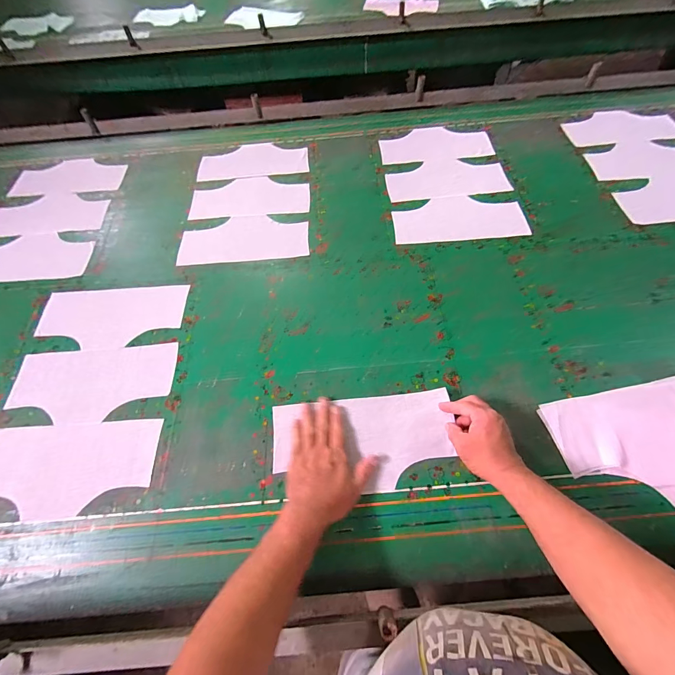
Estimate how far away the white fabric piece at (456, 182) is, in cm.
88.8
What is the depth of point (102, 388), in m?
0.630
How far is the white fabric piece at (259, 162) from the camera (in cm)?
96.4
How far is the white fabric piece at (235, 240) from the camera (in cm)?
80.8
